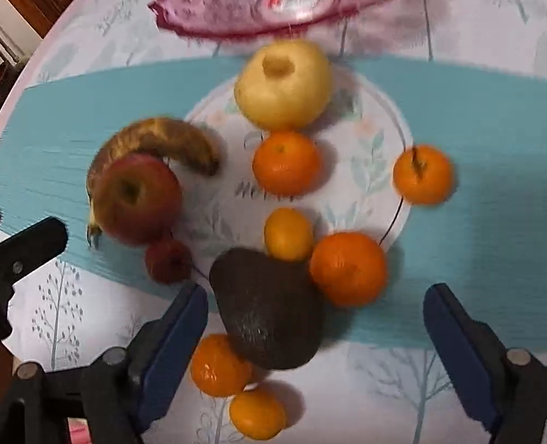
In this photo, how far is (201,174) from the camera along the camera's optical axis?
262 mm

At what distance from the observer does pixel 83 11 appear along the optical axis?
462mm

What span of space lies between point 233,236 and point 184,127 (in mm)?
93

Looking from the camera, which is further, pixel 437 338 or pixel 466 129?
pixel 466 129

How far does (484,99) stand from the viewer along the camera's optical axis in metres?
0.216

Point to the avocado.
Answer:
(268, 310)

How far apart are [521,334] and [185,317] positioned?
0.201m

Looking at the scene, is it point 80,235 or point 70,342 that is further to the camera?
point 80,235

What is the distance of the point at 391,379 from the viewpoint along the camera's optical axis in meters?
0.182

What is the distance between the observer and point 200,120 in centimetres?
28.1

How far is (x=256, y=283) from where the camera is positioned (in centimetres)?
17.7

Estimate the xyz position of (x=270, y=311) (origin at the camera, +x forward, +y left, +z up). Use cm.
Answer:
(16.7, 0.2, -4.6)

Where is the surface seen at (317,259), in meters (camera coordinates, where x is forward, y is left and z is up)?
(0.186, -0.025, -0.021)

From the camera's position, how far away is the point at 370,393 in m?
0.183

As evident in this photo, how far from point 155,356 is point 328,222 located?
16.2 centimetres

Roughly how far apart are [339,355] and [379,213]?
0.097m

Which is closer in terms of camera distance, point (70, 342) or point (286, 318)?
point (286, 318)

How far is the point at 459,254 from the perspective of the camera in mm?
192
